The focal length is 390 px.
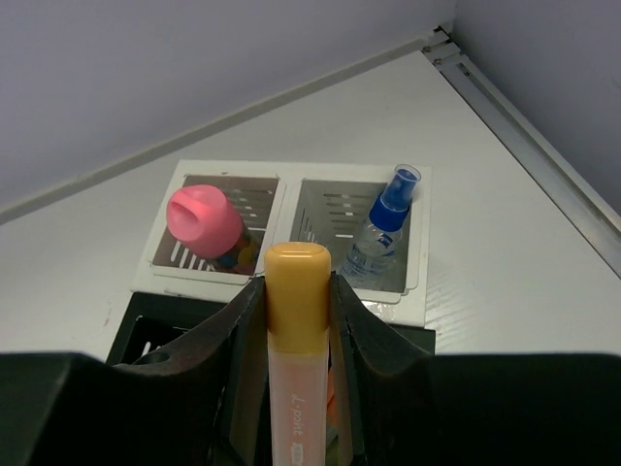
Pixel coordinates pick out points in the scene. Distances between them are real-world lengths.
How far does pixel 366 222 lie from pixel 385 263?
0.03 metres

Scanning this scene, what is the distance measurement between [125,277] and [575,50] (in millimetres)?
508

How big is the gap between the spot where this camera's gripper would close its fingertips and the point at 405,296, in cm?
9.2

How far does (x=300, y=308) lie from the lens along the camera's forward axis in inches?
5.50

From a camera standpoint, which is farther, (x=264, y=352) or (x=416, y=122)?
(x=416, y=122)

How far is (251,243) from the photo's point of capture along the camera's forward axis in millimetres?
277

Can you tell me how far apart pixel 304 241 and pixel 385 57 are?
0.36 m

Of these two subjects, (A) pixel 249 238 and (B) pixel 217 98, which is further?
(B) pixel 217 98

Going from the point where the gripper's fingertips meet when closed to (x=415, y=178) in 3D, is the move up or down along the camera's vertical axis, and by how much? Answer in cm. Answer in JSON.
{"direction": "up", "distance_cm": 5.5}

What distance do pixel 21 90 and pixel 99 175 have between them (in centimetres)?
13.1

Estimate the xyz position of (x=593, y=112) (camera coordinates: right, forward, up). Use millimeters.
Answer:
(272, 367, 120)

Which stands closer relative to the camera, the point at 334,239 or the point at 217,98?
the point at 334,239

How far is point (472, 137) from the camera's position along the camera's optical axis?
16.78 inches

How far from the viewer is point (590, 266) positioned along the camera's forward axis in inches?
13.25

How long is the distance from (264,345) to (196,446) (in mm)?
62

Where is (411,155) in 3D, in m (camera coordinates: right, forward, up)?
(0.111, 0.427, 0.089)

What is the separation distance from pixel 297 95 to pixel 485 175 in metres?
0.26

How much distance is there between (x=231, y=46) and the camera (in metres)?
0.45

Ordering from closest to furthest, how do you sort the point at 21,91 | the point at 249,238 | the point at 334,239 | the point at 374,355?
the point at 374,355
the point at 249,238
the point at 334,239
the point at 21,91

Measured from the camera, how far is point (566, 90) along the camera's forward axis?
1.275 ft

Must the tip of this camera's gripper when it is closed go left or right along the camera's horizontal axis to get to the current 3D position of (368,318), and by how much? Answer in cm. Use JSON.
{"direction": "right", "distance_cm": 2.0}

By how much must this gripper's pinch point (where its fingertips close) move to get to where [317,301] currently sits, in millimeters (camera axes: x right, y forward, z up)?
(7, -9, -5)

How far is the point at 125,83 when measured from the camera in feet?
1.44

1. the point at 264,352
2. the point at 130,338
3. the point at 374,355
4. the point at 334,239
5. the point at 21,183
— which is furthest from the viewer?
the point at 21,183

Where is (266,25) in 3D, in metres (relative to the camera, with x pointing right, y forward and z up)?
(-0.054, 0.445, 0.246)

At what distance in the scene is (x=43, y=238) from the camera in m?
0.47

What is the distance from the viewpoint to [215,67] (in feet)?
1.52
